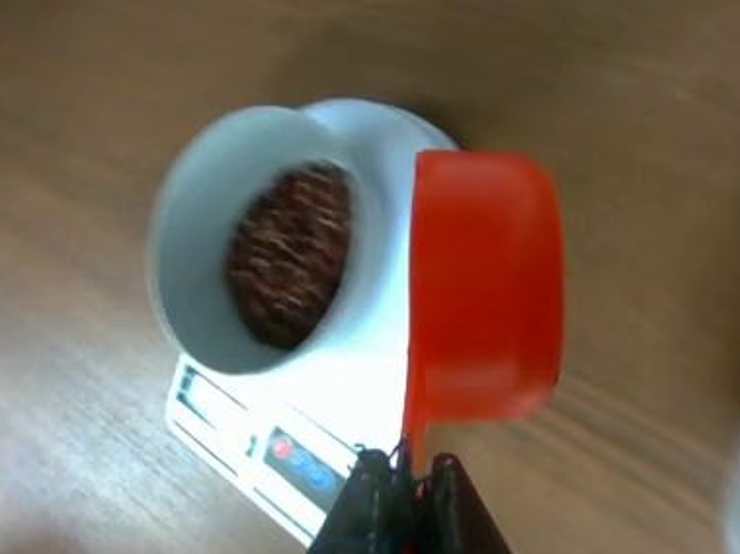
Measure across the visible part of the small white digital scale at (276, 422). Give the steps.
True size ≈ 21.6 cm
Edge pixels: (246, 494), (321, 103)
Size in pixels = √((321 - 246)² + (494 - 103)²) = 398 px
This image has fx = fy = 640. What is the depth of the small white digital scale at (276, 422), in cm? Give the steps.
Distance from the camera = focal length · true size / size in pixels = 640 · 21.6 / 398 = 34.7 cm
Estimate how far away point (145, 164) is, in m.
0.448
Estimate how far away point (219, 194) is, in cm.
32.2
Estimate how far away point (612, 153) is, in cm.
29.6
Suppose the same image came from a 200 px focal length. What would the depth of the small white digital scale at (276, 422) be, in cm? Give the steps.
Distance from the camera = focal length · true size / size in pixels = 200 · 21.6 / 398 = 10.9 cm
